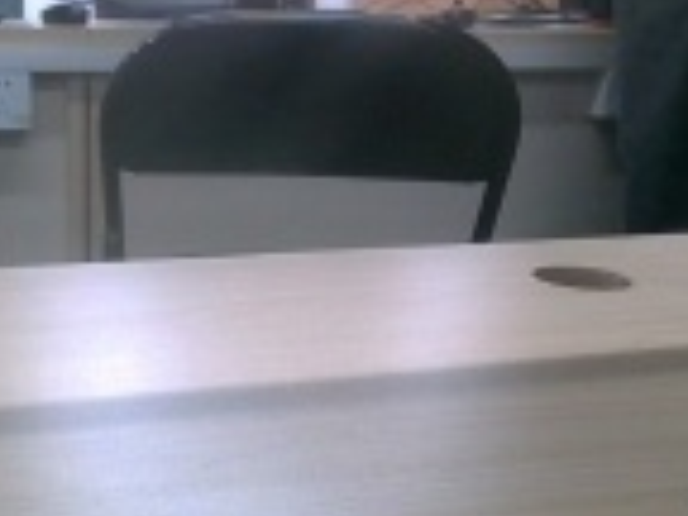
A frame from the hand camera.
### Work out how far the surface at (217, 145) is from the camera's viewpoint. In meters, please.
1.140 meters

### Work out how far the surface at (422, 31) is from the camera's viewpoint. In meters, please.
1.090 meters

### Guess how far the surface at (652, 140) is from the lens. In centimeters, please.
163.7 centimeters

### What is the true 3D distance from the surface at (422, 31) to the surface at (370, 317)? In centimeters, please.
62.0 centimeters

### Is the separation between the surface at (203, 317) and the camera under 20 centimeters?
no

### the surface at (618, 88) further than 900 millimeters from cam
yes

